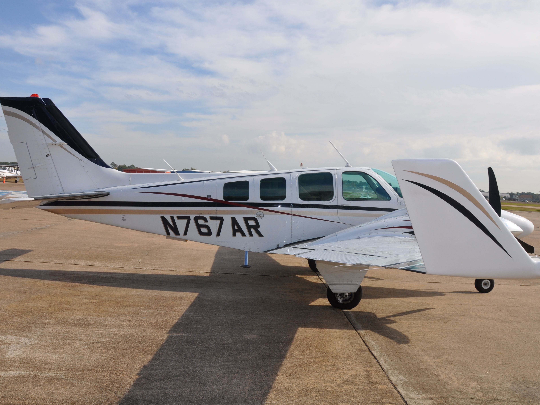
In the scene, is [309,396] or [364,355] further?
[364,355]

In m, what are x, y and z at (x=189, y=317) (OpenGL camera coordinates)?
(-1.22, -1.74, -5.35)

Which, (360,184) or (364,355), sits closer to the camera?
(364,355)

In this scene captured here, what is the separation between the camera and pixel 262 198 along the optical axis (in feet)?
23.4

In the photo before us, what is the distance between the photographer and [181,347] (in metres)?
4.34

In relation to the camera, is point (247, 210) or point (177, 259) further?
point (177, 259)

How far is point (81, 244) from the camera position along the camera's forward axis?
10.5 metres

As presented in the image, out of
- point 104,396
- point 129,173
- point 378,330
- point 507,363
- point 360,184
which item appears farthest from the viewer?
point 129,173

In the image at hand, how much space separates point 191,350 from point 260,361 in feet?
2.83

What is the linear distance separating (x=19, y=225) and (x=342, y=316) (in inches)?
507

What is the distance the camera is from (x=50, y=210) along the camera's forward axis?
7.82 metres

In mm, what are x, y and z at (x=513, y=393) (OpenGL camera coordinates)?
(2536, -1990, -3563)

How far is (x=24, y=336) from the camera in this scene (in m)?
4.45

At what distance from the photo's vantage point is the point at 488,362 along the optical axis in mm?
4220

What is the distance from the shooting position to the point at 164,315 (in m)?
5.37

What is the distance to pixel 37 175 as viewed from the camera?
7860mm

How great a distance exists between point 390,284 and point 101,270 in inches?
256

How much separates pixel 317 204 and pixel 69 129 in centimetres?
588

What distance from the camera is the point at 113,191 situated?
7.60 metres

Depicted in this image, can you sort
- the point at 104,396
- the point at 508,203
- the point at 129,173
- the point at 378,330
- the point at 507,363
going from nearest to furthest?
1. the point at 104,396
2. the point at 507,363
3. the point at 378,330
4. the point at 129,173
5. the point at 508,203

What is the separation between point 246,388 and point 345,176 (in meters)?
4.63

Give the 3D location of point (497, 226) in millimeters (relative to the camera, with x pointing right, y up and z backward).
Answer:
(2189, -228, -3307)

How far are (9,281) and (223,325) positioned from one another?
4.47 meters
